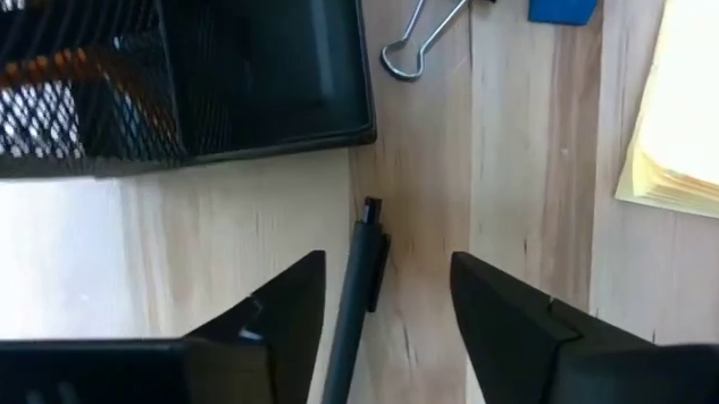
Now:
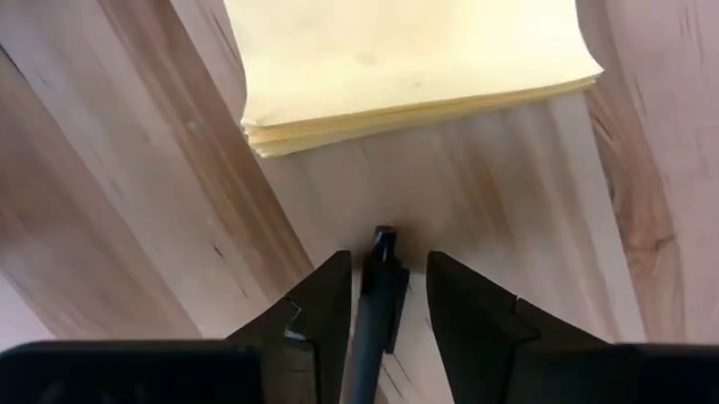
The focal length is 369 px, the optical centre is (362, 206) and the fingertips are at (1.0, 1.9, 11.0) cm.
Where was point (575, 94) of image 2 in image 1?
out of view
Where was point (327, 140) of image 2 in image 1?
[669, 203]
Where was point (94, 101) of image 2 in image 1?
[508, 105]
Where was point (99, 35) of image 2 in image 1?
[539, 66]
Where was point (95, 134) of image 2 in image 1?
[493, 127]
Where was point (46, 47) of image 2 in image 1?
[499, 56]
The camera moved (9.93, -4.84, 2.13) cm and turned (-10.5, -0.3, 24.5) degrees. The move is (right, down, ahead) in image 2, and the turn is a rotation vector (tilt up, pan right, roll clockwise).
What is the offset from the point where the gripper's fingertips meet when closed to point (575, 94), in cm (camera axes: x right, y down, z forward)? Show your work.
In image 1: out of view, so can't triangulate
Estimated depth ~ 9.9 cm
Right of the camera = (x - centre x) * depth / focal length = (575 - 362) * 9.9 / 369 = 5.7 cm
Down from the camera = (y - centre y) * depth / focal length = (94 - 206) * 9.9 / 369 = -3.0 cm
Offset = (right, down, depth) - fingertips = (5.7, -3.0, 9.9) - (1.0, 1.9, 11.0) = (4.7, -4.9, -1.1) cm
Between the fingers? no
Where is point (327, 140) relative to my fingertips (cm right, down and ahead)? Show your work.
In image 1: (669, 203)
Lens distortion: small
Without the rotation = (669, 203) rotated by (10.5, 0.3, -24.5) degrees = (643, 0)
Parallax in x = 643 - 327 = 316 px
Pixels from centre = 643 - 362 = 281 px
Depth = (focal length * move right - pixels from centre * move ahead) / parallax = (369 * 9.93 - 281 * 2.13) / 316 = (3664.17 - 598.53) / 316 = 3065.64 / 316 = 9.7 cm
Right of the camera = (x - centre x) * depth / focal length = (327 - 362) * 9.7 / 369 = -0.9 cm
Down from the camera = (y - centre y) * depth / focal length = (140 - 206) * 9.7 / 369 = -1.7 cm
Offset = (right, down, depth) - fingertips = (-0.9, -1.7, 9.7) - (1.0, 1.9, 11.0) = (-1.9, -3.6, -1.3) cm
Between the fingers? no
